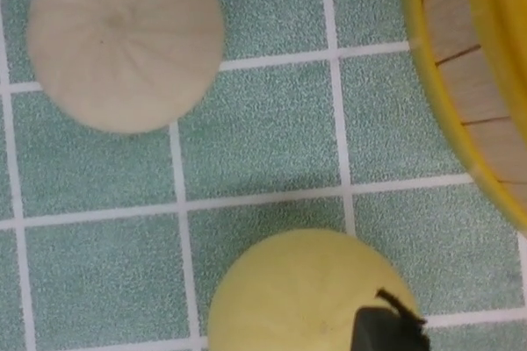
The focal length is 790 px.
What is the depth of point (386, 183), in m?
0.220
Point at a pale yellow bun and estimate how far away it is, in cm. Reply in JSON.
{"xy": [293, 334], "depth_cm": 18.7}
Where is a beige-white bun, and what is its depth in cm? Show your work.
Position in the image: (125, 33)
Edges: (26, 34), (225, 34)
Size in the image = 225 − 26 = 199 px
True size ≈ 5.0 cm
Distance = focal length × true size ÷ size in the image = 790 × 5.0 ÷ 199 = 19.8 cm
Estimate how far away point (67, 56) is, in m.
0.190
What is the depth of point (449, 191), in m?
0.219
